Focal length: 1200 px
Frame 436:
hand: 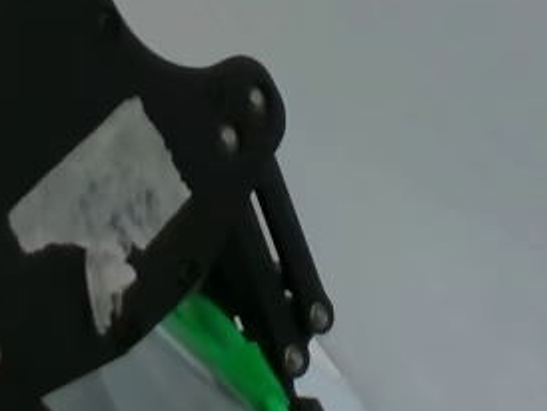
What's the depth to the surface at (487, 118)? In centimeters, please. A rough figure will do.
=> 50 centimetres
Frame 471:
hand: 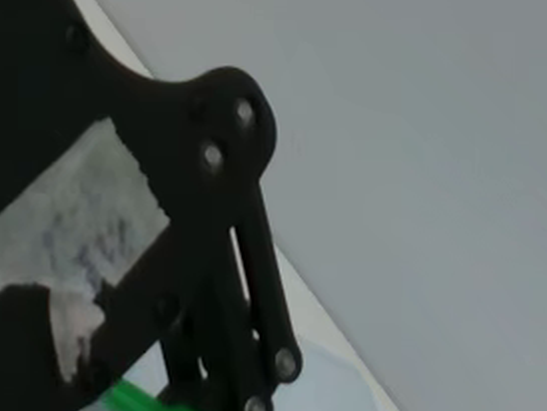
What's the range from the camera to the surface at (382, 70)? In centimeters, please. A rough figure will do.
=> 53 centimetres
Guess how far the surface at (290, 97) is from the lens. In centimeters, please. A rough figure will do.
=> 56 centimetres
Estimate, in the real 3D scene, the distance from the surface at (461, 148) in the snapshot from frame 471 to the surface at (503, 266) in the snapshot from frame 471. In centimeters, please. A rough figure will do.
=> 5 centimetres
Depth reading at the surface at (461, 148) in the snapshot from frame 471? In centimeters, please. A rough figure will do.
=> 51 centimetres
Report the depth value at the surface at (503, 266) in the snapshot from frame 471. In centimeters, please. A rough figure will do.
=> 50 centimetres
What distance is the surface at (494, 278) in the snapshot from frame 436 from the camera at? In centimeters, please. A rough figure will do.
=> 50 centimetres
